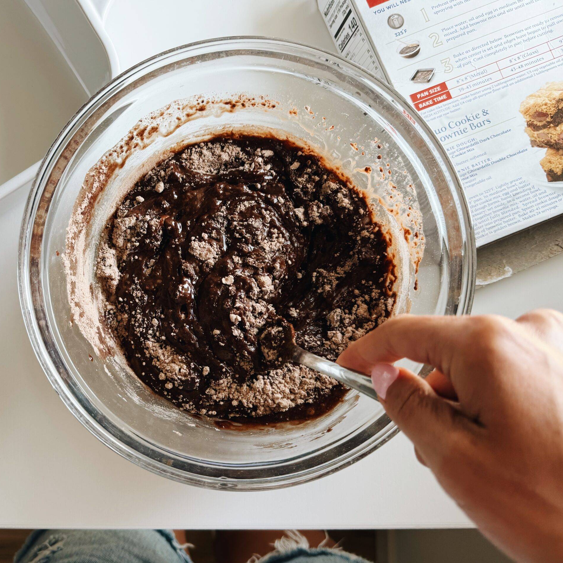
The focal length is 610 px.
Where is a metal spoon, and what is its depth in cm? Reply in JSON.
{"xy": [292, 352], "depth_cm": 31.0}
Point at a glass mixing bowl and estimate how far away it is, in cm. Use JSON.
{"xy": [282, 109], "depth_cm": 33.4}
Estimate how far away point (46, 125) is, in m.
0.362
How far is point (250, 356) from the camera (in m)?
0.318
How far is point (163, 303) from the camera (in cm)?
32.4
